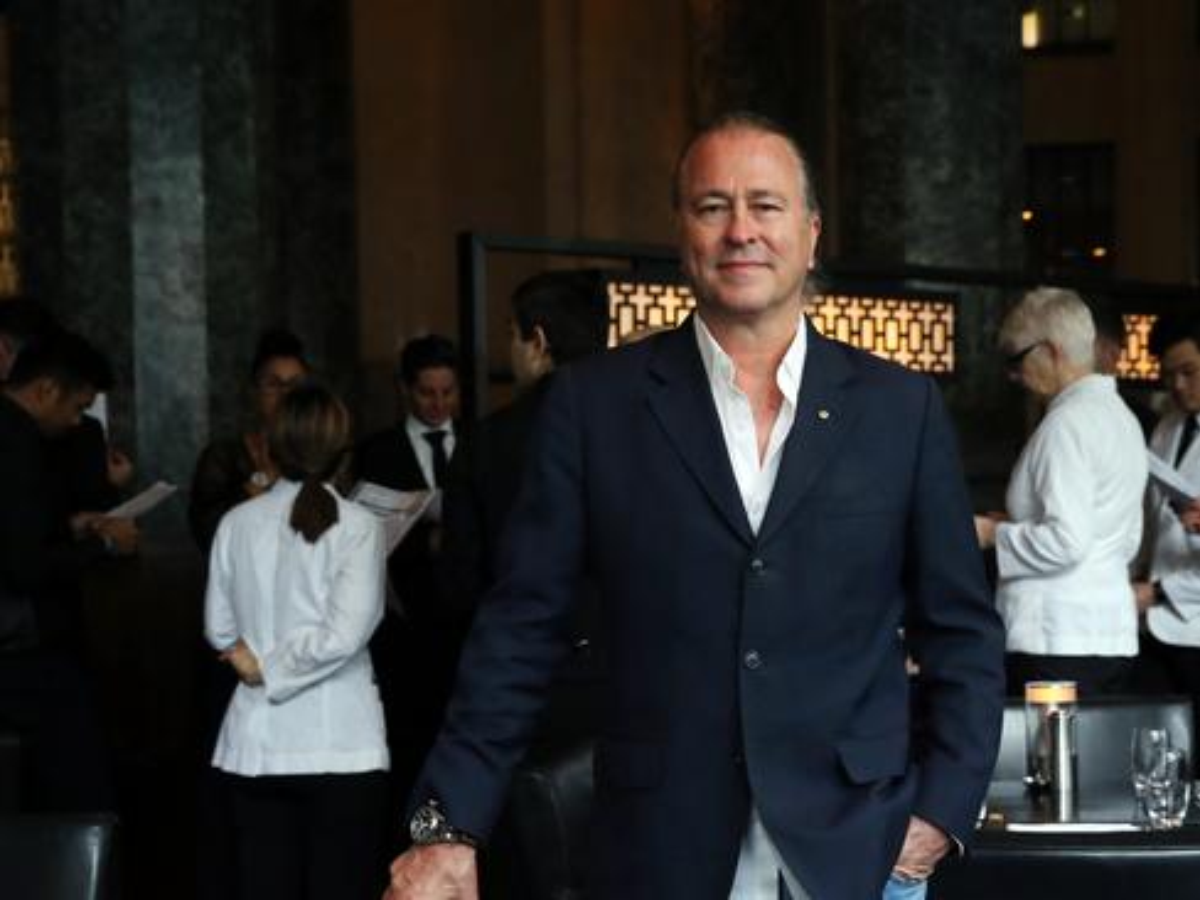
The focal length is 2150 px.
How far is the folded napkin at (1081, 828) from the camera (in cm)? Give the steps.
Edges: (1004, 828), (1140, 827)
Actual size ≈ 22.6 cm
Size in pixels = sqrt((1140 - 1004)^2 + (828 - 827)^2) = 136 px
Depth = focal length * actual size / size in pixels = 2150 * 22.6 / 136 = 357.3 cm
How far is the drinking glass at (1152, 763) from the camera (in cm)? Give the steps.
Edges: (1140, 728), (1140, 799)
Actual size ≈ 12.1 cm
Size in pixels = 799 - 728 = 71 px
Depth = focal length * actual size / size in pixels = 2150 * 12.1 / 71 = 366.4 cm
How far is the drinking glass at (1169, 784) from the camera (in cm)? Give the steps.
Edges: (1165, 748), (1165, 829)
Actual size ≈ 13.7 cm
Size in pixels = 829 - 748 = 81 px
Depth = focal length * actual size / size in pixels = 2150 * 13.7 / 81 = 363.6 cm
